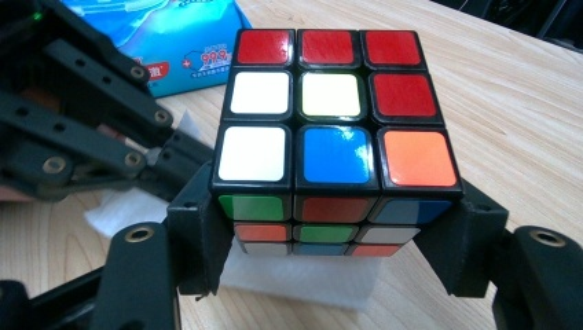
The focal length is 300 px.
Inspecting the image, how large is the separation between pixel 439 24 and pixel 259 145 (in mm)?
392

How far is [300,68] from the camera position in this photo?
7.4cm

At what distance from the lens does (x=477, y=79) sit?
0.908 feet

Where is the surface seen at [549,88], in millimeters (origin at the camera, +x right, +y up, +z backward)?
(232, 68, -266)

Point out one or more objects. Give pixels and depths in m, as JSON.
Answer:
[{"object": "white tissue", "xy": [303, 282], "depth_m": 0.148}, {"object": "cube", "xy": [333, 117], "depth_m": 0.067}]

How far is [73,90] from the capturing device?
114 millimetres

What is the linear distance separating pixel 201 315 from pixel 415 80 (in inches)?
5.18

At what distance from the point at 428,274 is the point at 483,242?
101 mm

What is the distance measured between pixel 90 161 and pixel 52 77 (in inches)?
1.61

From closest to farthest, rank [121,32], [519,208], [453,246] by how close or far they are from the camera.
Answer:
1. [453,246]
2. [519,208]
3. [121,32]

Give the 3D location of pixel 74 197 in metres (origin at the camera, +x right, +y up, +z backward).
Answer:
(-0.133, -0.020, -0.183)

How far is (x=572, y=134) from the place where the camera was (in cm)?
22.4

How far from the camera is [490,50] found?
0.32m

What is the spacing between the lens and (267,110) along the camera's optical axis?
67 millimetres

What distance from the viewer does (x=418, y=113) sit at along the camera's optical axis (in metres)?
0.07

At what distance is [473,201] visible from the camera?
63 mm

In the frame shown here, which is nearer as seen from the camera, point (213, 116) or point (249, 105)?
point (249, 105)

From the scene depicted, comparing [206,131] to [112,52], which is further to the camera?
[206,131]
